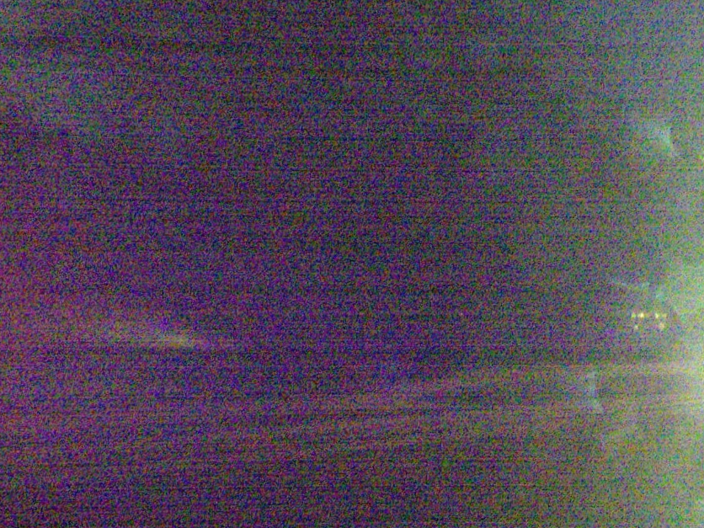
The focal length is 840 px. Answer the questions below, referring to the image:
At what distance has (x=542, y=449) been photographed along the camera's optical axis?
9.12 m

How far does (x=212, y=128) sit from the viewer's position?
1196 cm

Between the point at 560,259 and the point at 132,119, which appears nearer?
the point at 132,119

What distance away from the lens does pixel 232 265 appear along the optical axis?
12861 millimetres

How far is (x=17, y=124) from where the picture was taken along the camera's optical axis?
10.3 meters

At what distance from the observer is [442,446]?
9.50 m

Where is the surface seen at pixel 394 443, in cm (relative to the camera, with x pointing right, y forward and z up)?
(43, 803, -167)

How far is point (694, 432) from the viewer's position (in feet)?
33.8

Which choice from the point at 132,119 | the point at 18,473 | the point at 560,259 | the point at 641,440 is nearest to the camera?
the point at 18,473

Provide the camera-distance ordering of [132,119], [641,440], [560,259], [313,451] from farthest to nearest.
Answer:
1. [560,259]
2. [132,119]
3. [641,440]
4. [313,451]

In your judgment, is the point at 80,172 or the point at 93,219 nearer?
the point at 80,172

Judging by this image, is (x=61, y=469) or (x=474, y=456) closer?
(x=61, y=469)

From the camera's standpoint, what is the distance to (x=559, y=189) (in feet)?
72.8

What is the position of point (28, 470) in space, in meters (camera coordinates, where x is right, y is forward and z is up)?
(-2.35, 6.55, -1.48)

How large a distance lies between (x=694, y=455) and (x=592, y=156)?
14.9 metres

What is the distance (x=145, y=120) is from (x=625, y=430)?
23.3 feet

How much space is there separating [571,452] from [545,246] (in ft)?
51.4

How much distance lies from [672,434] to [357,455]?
4.36 m

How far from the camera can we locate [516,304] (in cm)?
2694

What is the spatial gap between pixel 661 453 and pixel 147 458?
6.03 m

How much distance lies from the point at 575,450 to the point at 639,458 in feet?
2.80

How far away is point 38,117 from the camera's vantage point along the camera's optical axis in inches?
419

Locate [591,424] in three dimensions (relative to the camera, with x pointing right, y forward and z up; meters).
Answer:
(2.98, 9.95, -1.91)
